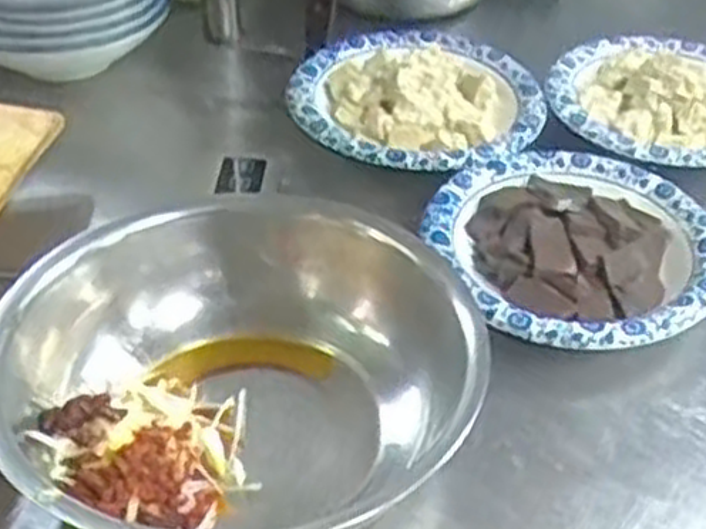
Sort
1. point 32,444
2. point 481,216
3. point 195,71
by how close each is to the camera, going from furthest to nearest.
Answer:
point 195,71
point 481,216
point 32,444

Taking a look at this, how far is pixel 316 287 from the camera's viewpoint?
26.10 inches

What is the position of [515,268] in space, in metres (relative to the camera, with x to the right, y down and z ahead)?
(0.114, 0.002, 0.705)

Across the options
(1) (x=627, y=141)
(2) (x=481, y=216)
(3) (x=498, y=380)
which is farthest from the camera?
(1) (x=627, y=141)

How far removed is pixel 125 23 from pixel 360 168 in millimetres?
281

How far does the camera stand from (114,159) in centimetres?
94.5

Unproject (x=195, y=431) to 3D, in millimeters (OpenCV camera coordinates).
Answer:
(-94, 101, 617)

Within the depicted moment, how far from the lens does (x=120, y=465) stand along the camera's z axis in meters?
0.583

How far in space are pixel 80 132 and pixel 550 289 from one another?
0.477 meters

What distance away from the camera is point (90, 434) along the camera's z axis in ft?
1.959

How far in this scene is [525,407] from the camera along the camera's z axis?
2.095 ft

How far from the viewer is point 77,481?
0.573 meters

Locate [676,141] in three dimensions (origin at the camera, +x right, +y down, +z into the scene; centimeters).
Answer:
(27.2, -10.3, 83.9)

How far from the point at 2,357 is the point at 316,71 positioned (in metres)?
0.429

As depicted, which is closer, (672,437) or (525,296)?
(672,437)

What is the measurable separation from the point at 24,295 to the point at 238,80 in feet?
1.586

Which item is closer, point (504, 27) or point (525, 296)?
point (525, 296)

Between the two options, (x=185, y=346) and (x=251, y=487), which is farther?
(x=185, y=346)

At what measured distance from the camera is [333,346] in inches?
26.77

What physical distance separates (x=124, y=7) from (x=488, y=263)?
1.400ft

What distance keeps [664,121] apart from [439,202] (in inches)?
8.93

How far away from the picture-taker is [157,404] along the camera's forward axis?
63.2 cm

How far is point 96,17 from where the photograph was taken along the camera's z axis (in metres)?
0.891
